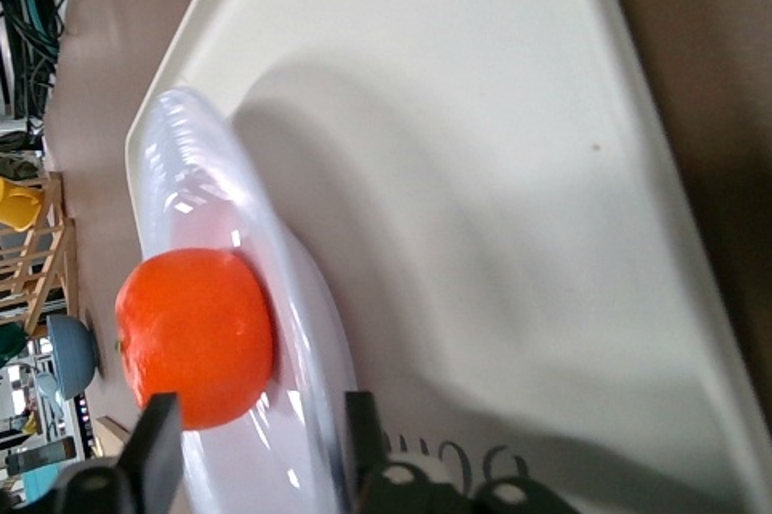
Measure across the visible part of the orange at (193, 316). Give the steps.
Real span ~ 6.8 cm
Edge pixels: (180, 248), (215, 426)
Span in pixels = sqrt((215 - 180)**2 + (426 - 248)**2) = 181 px
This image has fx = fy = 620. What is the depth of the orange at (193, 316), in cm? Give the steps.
Distance = focal length * real span / span in pixels = 620 * 6.8 / 181 = 23.3 cm
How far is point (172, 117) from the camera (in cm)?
25.1
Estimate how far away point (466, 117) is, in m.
0.144
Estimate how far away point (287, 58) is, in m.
0.220
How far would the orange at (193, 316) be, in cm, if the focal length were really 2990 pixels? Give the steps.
Distance = focal length * real span / span in pixels = 2990 * 6.8 / 181 = 112.3 cm
